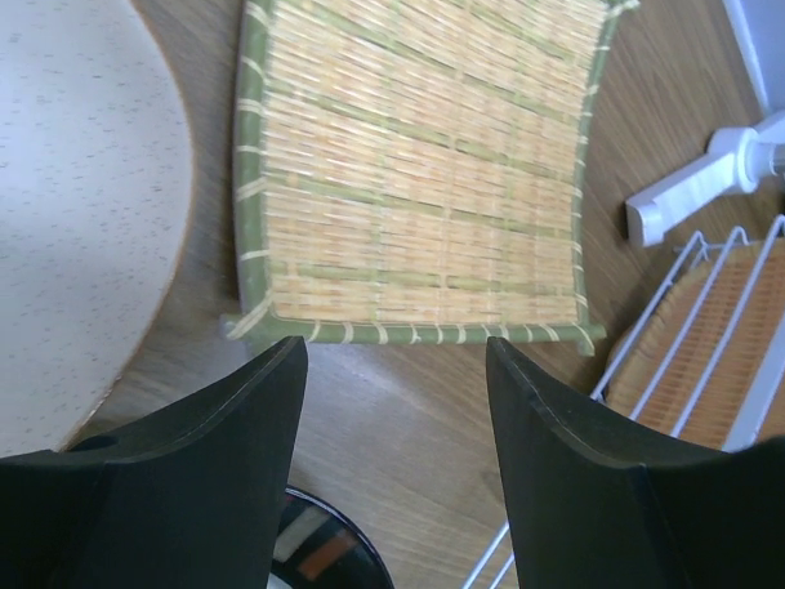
I need to know which of the white plate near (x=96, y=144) and the dish rack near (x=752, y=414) is closer to the gripper fingertips. Use a full sentence.

Looking at the white plate and the dish rack, the one closer to the robot's fingers is the white plate.

